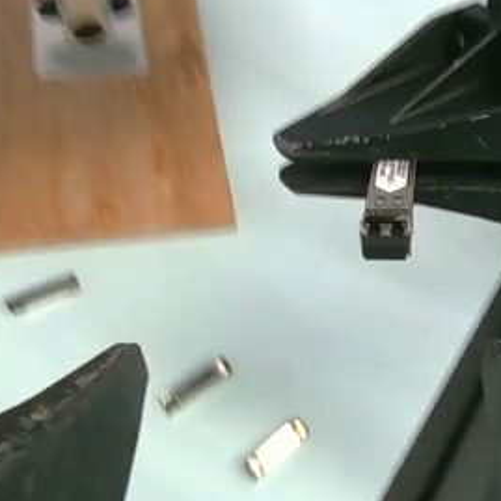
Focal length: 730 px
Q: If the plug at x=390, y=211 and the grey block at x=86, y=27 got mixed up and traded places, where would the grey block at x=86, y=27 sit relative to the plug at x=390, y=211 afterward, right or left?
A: right
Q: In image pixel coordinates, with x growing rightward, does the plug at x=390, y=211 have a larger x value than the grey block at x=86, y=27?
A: yes
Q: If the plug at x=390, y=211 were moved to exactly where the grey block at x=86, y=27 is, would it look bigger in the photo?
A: no
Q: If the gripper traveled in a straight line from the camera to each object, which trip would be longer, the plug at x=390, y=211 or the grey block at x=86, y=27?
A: the grey block
